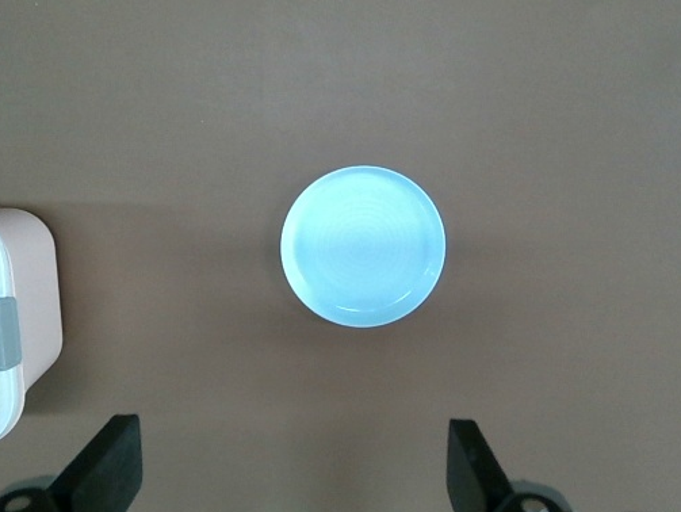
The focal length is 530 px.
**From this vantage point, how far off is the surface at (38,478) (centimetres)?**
roughly 65.7 cm

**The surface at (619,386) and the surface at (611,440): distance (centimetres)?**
roughly 7.2 cm

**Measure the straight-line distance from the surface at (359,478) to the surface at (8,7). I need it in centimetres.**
roughly 67.3 cm

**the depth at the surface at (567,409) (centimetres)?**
roughly 64.8 cm

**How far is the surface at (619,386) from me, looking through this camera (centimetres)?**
roughly 64.3 cm

